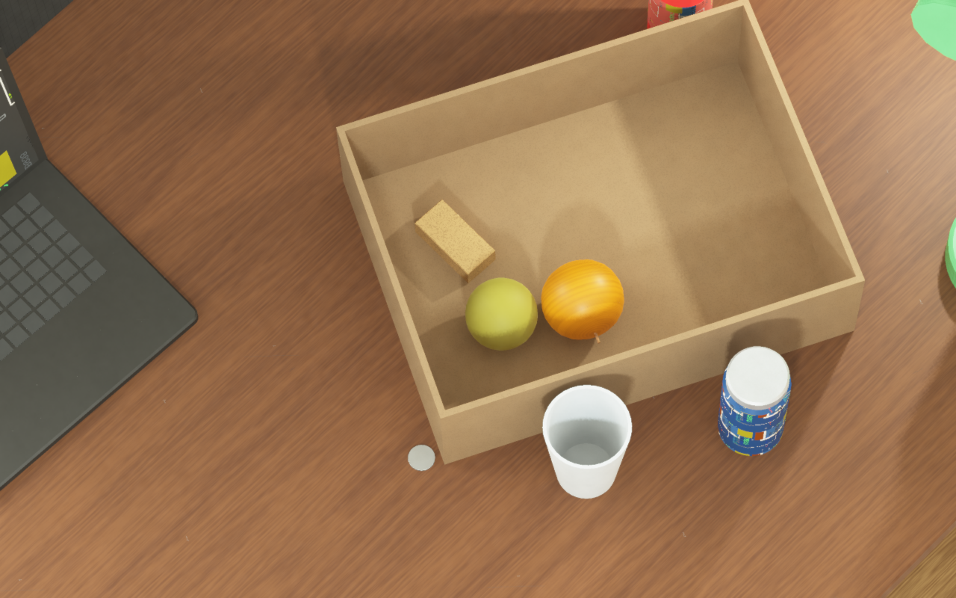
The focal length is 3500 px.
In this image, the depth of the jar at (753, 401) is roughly 3.07 m.
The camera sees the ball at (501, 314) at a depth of 3.17 m.
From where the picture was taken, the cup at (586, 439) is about 3.19 m away.
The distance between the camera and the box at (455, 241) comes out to 3.25 m.
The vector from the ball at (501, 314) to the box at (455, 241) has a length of 0.11 m.
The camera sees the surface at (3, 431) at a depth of 3.20 m.
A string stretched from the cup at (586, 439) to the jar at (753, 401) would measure 0.19 m.
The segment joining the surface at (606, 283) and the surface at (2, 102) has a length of 0.57 m.
